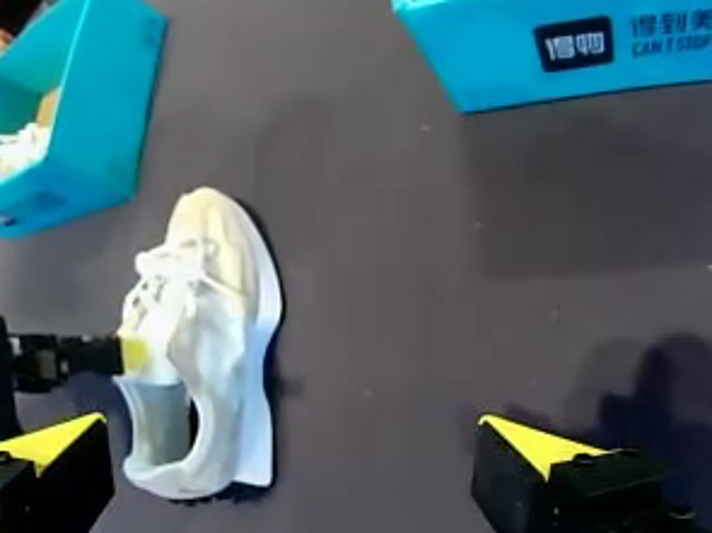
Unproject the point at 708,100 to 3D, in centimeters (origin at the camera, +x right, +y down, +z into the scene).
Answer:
(28.4, -12.4, 31.6)

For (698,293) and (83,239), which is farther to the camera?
(83,239)

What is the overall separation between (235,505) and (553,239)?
0.358 m

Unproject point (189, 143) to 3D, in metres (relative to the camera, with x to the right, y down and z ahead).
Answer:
(-0.195, -0.145, 0.564)

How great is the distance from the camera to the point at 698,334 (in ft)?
0.966

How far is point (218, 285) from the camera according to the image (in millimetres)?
408

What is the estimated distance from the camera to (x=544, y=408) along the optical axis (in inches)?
13.19

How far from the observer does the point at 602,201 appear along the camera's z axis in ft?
1.137

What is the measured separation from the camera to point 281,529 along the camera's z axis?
1.316 feet

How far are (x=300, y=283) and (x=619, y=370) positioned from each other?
0.276 metres

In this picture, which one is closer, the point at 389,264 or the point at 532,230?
the point at 532,230

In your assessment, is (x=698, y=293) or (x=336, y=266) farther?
(x=336, y=266)

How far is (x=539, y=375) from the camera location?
34.2 cm

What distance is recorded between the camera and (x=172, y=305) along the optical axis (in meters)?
0.368

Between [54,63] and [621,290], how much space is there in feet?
2.879

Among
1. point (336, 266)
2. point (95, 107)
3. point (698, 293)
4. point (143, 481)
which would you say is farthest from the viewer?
point (95, 107)

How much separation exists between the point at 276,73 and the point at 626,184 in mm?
375

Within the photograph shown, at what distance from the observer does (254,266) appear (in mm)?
440

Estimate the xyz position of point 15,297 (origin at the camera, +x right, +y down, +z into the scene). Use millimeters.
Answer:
(-550, 58, 693)

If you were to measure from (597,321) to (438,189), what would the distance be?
0.166 m

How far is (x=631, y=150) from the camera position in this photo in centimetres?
34.2

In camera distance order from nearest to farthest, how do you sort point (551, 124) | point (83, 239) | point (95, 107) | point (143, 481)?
point (143, 481), point (551, 124), point (95, 107), point (83, 239)

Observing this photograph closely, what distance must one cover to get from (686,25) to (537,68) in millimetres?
122
